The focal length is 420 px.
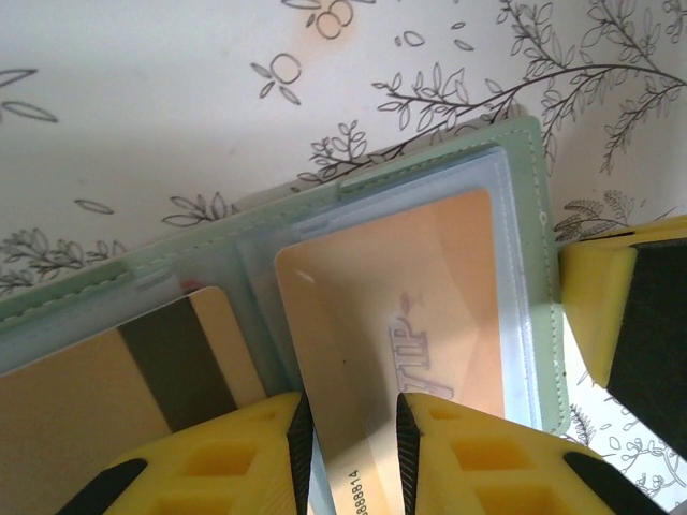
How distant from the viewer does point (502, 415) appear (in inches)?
4.87

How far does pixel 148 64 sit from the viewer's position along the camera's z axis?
7.2 centimetres

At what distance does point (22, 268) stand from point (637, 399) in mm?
126

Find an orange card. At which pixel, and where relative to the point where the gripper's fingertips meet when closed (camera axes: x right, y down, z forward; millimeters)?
(408,291), offset (12, -27, 4)

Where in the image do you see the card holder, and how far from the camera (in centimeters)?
[534, 269], 12.2 centimeters

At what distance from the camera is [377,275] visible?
93mm

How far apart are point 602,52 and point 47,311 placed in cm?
15.0

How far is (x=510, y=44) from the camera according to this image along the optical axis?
0.104m

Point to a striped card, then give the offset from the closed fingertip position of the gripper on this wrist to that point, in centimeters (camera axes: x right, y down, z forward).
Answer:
[75,408], offset (-4.9, -0.8, -2.1)

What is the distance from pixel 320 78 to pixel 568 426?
0.147m

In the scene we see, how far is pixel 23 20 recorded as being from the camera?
2.52 inches

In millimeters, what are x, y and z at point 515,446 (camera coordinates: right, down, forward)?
(27, 30, 67)

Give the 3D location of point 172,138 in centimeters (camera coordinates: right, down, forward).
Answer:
(-3.2, -2.2, 7.6)

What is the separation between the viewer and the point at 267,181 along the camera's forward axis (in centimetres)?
8.5

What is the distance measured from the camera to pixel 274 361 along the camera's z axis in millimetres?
89

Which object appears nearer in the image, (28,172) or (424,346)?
(28,172)

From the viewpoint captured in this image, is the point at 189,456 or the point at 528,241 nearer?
the point at 189,456

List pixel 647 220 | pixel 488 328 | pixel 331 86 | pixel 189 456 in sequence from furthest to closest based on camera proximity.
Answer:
pixel 647 220 > pixel 488 328 > pixel 331 86 > pixel 189 456

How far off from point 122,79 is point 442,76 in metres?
0.067

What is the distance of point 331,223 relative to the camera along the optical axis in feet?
0.292
